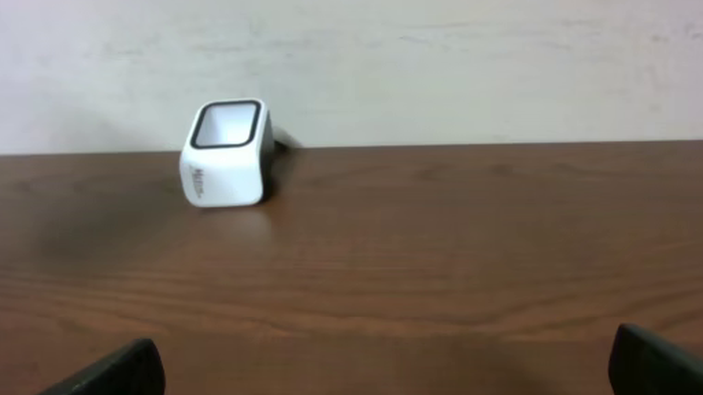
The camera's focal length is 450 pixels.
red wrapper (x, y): no red wrapper in this image
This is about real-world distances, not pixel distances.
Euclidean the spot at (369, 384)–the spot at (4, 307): 32.6 centimeters
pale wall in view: true
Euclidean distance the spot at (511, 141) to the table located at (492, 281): 29.3 centimeters
